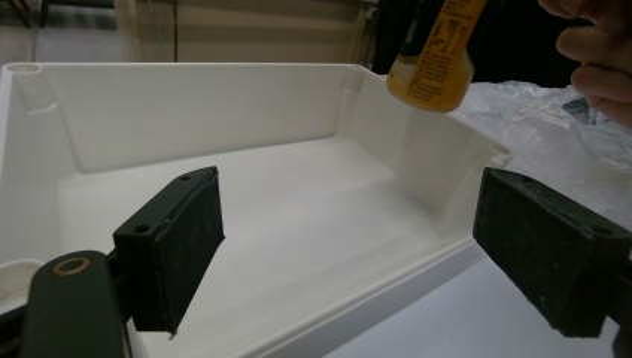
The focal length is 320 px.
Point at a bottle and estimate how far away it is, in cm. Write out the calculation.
Position in the image: (431, 73)
Opposite edges: (406, 37), (469, 58)
Size in pixels = sqrt((469 - 406)^2 + (58 - 37)^2) = 66 px
Real size ≈ 4.5 cm
Depth = focal length * real size / size in pixels = 320 * 4.5 / 66 = 21.8 cm
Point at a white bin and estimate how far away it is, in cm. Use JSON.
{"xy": [349, 167], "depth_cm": 32.8}
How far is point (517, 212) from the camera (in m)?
0.085
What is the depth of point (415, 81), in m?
0.228
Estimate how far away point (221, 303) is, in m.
0.190
